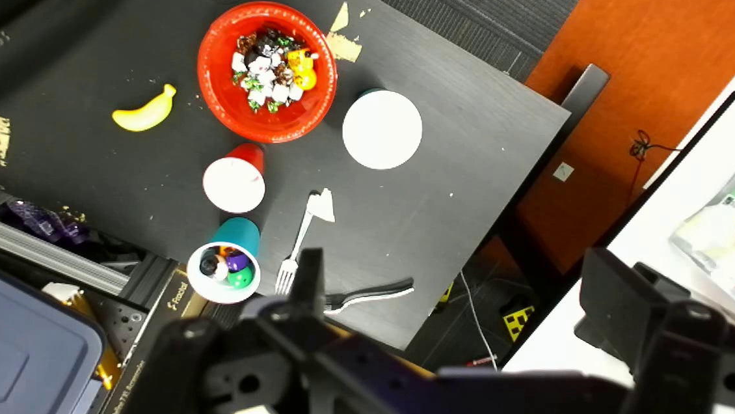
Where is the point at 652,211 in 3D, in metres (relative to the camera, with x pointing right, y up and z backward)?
(0.532, -0.008, -0.900)

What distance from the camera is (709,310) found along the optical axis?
0.116 m

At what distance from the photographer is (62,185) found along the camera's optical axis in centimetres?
71.0

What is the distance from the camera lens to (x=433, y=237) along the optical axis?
2.599 feet

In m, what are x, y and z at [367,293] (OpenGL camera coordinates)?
(0.000, -0.150, -0.827)

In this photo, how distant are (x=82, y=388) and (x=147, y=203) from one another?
27.6cm

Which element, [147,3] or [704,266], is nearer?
[147,3]

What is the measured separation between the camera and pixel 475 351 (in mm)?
1917

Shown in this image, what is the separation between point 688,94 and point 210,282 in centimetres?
157.5

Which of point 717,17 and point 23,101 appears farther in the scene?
point 717,17

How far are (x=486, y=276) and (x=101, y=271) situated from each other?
1.356 metres

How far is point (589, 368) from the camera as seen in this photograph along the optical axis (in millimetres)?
1055

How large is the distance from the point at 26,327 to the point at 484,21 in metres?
1.331

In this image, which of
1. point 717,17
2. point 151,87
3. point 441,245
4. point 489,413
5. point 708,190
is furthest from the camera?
point 717,17

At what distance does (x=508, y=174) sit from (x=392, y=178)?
184 mm

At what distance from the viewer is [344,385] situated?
85mm

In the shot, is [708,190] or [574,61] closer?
[708,190]

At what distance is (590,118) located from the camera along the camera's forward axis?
1.553 m

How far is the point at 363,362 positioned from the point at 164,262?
81.4cm

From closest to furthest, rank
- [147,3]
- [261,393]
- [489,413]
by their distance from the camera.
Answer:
[489,413] < [261,393] < [147,3]

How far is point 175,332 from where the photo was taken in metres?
0.104

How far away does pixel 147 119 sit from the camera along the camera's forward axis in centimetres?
65.3

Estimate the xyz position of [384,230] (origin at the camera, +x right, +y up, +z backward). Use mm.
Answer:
(28, -39, -780)
